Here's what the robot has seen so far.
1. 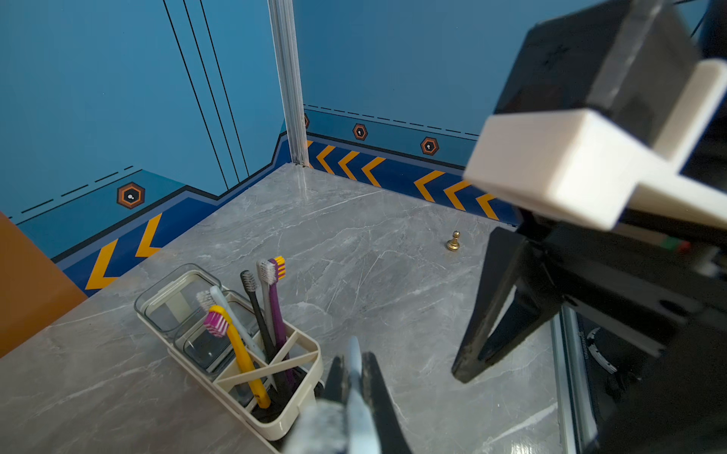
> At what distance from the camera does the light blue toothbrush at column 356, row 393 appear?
around 2.9 inches
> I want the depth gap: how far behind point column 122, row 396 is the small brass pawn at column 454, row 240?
around 7.6 inches
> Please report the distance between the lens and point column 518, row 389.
around 13.2 inches
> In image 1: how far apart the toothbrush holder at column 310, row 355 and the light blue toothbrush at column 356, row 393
around 7.9 inches
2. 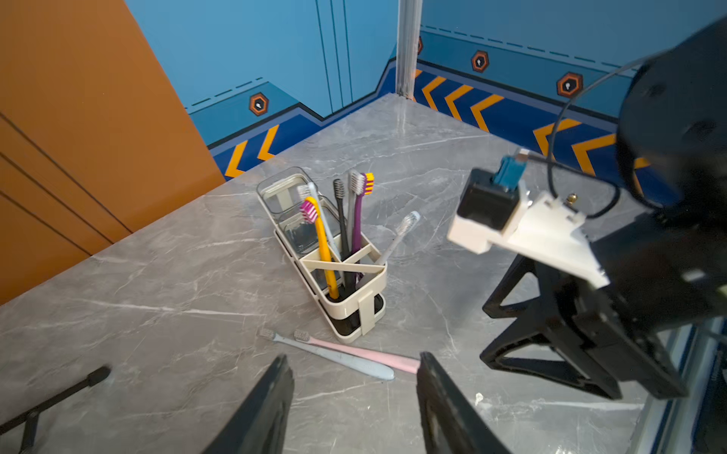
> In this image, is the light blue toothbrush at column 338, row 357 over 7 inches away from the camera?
yes
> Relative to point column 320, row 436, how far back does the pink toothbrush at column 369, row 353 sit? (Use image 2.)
around 1.7 inches
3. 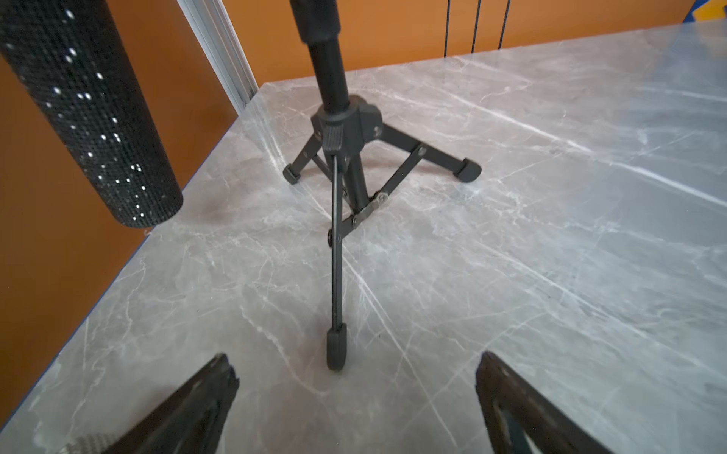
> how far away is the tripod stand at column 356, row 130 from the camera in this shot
around 5.4 inches
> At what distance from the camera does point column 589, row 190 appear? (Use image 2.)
around 18.7 inches
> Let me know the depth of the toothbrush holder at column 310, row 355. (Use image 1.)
around 9.9 inches
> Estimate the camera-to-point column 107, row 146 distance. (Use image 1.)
around 16.5 inches
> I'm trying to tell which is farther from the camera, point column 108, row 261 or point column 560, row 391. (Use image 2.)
point column 108, row 261
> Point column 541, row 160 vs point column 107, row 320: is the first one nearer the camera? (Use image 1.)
yes
